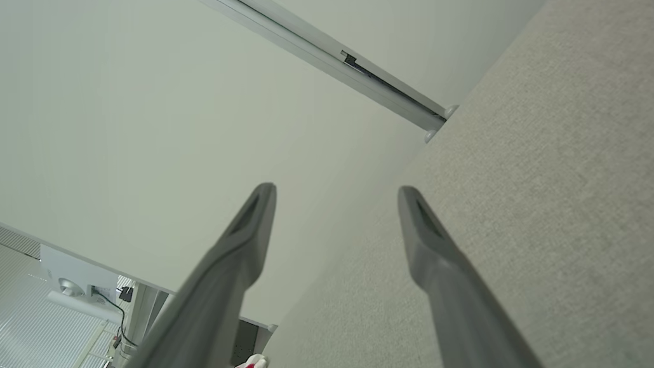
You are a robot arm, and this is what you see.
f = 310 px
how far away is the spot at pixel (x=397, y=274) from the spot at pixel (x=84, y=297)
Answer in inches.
72.3 inches
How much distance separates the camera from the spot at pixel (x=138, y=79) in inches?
27.2 inches
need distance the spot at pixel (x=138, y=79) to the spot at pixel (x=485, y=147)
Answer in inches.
28.7 inches
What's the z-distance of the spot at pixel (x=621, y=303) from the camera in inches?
5.2 inches
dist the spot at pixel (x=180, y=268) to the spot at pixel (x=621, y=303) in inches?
45.3 inches
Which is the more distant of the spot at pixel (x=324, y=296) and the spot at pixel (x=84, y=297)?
the spot at pixel (x=84, y=297)
